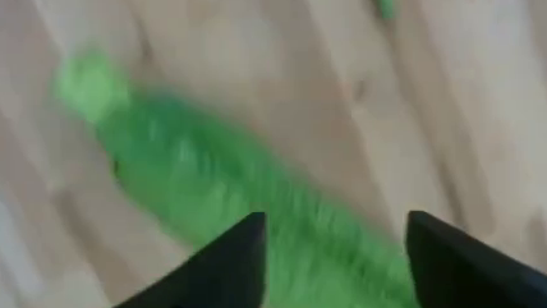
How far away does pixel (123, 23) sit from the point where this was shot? 23.7 cm
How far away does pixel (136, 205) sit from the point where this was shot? 25.4 cm
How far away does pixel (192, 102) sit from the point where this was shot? 24.3 cm
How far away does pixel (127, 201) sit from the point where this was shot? 25.6 cm
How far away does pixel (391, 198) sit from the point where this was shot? 24.6 cm
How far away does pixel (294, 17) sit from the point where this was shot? 23.0 cm
